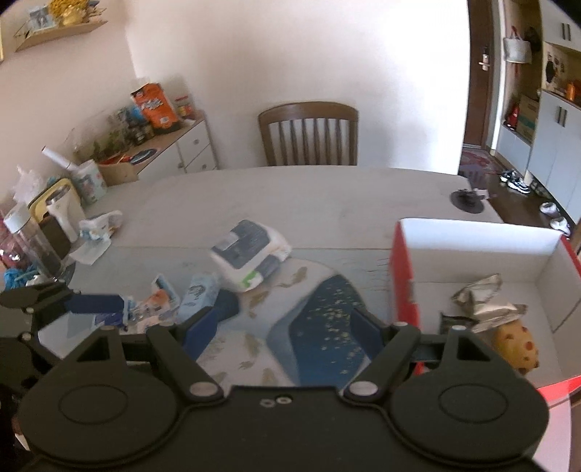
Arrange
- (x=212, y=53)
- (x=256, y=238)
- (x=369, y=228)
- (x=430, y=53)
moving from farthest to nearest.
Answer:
(x=212, y=53)
(x=430, y=53)
(x=369, y=228)
(x=256, y=238)

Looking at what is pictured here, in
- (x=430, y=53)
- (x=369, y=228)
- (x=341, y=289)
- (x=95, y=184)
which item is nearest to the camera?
(x=341, y=289)

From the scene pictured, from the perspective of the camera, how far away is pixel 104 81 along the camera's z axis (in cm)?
85.8

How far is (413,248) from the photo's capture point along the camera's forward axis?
31.8 centimetres

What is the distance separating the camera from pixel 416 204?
498 mm

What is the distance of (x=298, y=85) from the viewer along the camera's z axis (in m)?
1.073

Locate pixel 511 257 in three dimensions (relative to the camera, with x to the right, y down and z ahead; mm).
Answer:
(328, 13, 288)

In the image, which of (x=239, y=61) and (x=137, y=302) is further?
(x=239, y=61)

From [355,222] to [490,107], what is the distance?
3028mm

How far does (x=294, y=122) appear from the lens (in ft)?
3.901

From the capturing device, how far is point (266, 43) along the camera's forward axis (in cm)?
94.3

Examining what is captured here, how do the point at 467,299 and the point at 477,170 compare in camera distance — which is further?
the point at 477,170

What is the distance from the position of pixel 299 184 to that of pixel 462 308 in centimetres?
42.6

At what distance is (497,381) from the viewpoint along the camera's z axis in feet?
0.160

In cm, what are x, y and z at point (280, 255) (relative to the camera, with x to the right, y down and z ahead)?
(-0.5, 1.1, 41.3)

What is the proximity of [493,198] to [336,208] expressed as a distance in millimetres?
2037

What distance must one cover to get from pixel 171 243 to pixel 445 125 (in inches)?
50.75

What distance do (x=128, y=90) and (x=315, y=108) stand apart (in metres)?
0.957

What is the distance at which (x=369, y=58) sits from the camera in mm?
925

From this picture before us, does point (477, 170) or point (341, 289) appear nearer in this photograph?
point (341, 289)

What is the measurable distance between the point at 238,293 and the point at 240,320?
0.049m

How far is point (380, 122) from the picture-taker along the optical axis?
112.6 cm

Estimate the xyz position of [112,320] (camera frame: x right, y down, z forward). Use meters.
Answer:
(-0.264, 0.110, 0.344)
